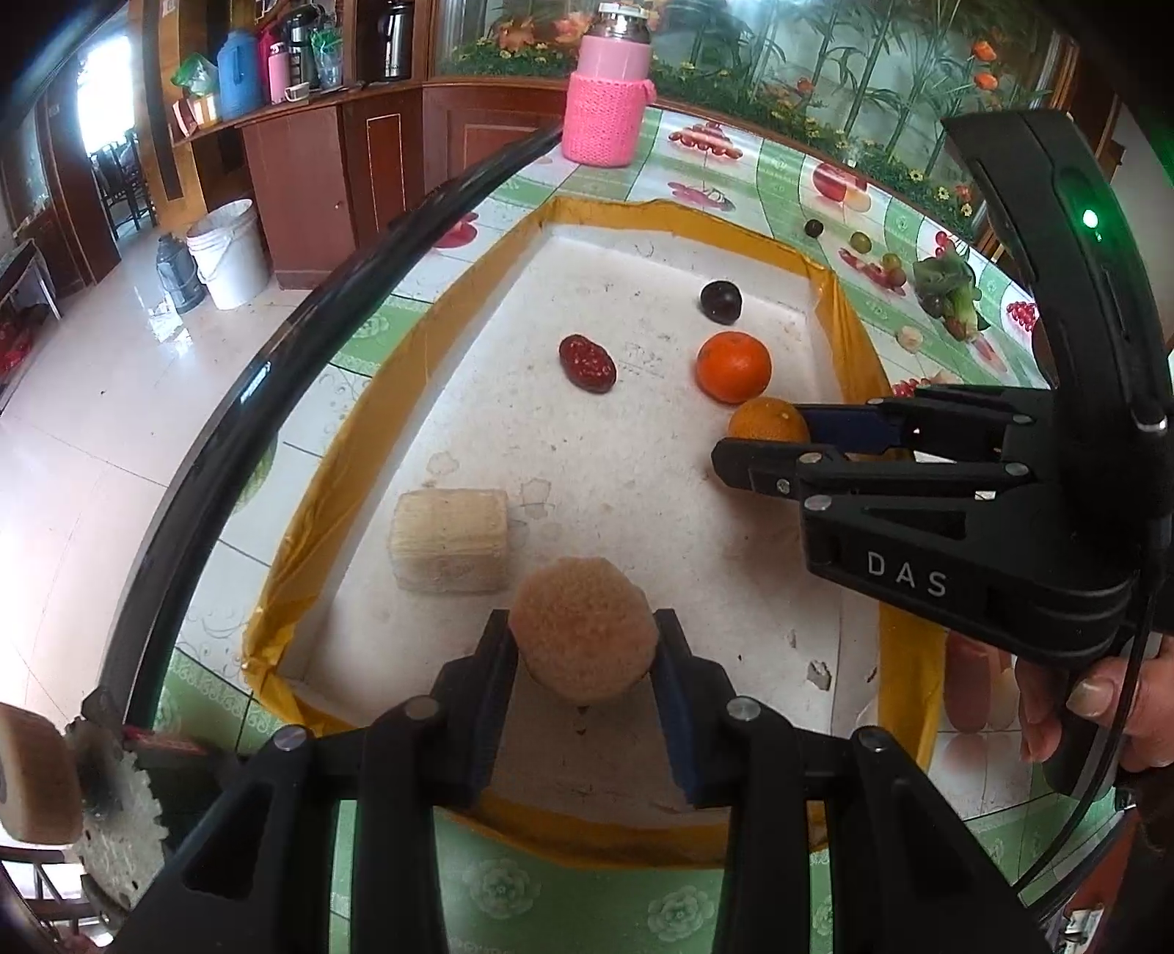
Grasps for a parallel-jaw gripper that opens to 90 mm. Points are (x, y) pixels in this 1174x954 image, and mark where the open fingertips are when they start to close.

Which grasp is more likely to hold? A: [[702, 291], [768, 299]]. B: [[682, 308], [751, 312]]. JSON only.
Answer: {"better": "B", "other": "slips"}

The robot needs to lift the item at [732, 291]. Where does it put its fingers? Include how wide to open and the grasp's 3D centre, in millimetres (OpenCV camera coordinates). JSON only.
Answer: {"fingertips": [[680, 293], [754, 327]], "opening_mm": 47, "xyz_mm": [79, -112, 233]}

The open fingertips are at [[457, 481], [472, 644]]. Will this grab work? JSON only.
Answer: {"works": true}

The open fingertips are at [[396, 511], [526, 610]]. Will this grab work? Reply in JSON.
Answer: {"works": true}

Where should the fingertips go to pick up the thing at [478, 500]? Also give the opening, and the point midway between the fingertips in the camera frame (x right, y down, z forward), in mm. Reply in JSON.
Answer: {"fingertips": [[389, 518], [533, 604]], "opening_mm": 56, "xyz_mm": [-39, 17, 138]}

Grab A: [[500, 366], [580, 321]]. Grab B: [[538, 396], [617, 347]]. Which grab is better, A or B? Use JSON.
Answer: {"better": "B", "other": "misses"}

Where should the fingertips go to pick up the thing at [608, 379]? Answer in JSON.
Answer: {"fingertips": [[539, 399], [622, 349]]}

